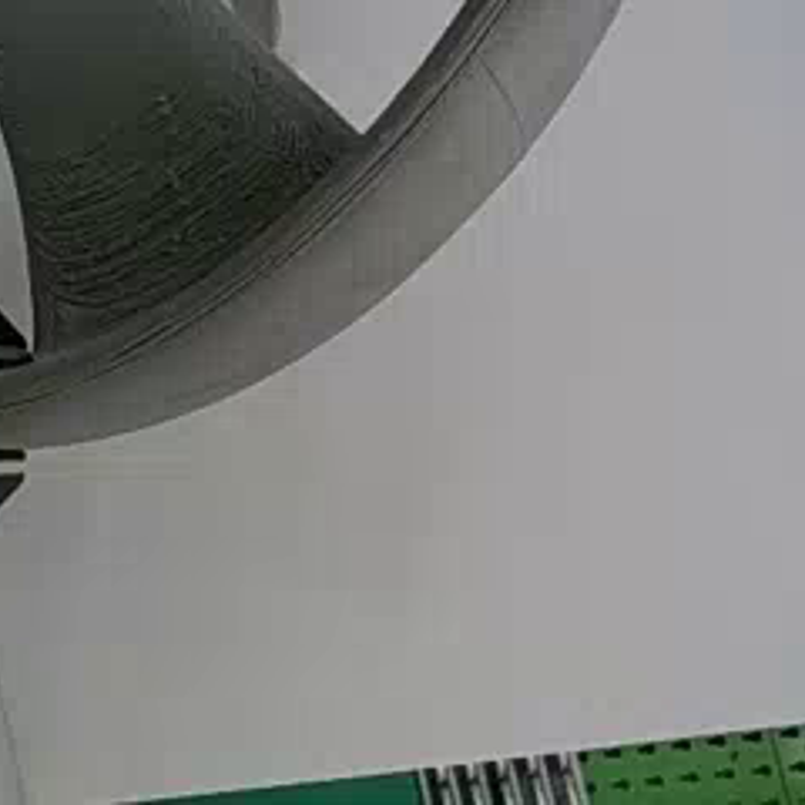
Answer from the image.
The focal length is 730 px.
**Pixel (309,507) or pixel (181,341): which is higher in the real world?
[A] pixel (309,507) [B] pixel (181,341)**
[B] pixel (181,341)

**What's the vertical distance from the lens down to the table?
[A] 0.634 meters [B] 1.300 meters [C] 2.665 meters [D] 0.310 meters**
[D] 0.310 meters

